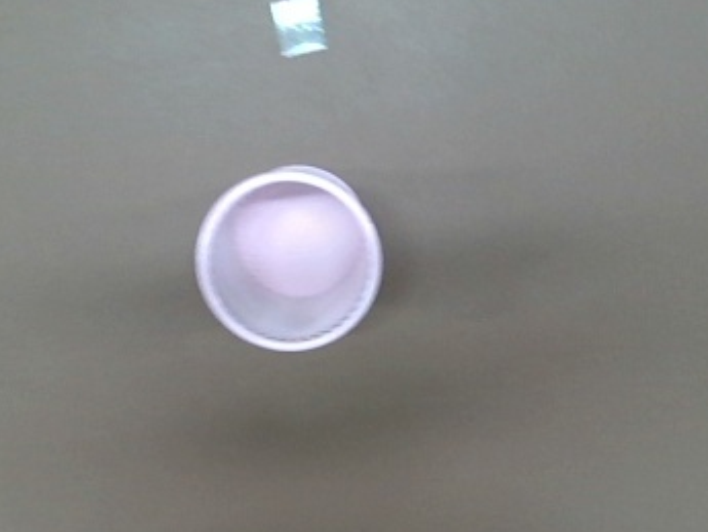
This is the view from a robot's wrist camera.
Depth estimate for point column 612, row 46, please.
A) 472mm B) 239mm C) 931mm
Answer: A
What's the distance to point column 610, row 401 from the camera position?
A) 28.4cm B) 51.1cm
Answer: B
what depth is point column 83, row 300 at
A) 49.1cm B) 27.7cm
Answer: A
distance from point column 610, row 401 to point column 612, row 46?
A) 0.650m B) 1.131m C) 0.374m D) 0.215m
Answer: D
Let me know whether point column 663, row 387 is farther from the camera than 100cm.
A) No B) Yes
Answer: A
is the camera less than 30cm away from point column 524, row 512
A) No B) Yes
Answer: A
